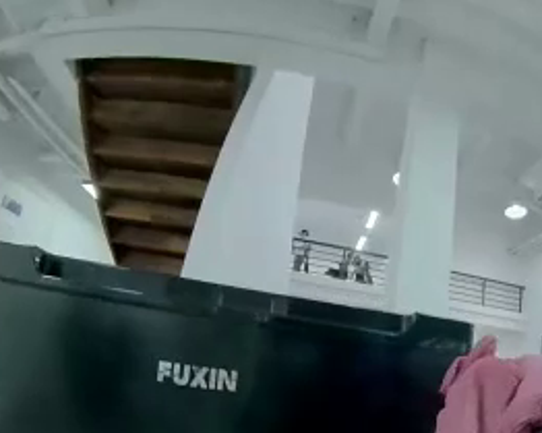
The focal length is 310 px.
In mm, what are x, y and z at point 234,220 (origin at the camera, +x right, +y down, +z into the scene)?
(-188, 20, 1754)

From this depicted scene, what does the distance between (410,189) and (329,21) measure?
3.578 ft

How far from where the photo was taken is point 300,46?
5.540ft

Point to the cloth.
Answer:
[499, 405]

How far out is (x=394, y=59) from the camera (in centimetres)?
161.3

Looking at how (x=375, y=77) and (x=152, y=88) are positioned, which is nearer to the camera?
(x=375, y=77)

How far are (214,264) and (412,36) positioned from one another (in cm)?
160.0

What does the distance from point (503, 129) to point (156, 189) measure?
2.508m

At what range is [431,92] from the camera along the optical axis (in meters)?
1.455

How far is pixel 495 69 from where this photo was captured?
5.025ft

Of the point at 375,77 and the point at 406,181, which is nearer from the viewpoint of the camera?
the point at 406,181

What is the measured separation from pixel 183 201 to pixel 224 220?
129.2cm

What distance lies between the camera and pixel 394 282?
1123 millimetres

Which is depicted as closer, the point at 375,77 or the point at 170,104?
the point at 375,77

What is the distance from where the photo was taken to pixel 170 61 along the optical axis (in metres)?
2.231

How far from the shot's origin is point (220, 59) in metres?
1.925

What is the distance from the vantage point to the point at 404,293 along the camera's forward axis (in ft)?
3.428

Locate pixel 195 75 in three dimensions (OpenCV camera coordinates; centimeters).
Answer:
(-52.1, -91.0, 219.1)
